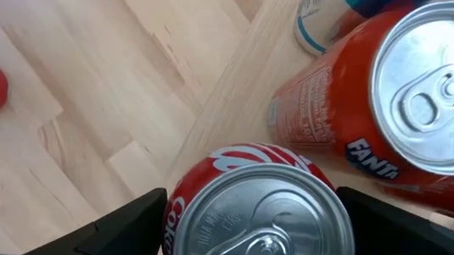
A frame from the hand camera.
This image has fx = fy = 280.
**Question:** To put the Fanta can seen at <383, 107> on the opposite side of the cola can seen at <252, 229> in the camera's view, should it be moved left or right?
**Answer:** left

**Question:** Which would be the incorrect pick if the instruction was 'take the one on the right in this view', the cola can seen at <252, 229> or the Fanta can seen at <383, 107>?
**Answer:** the cola can

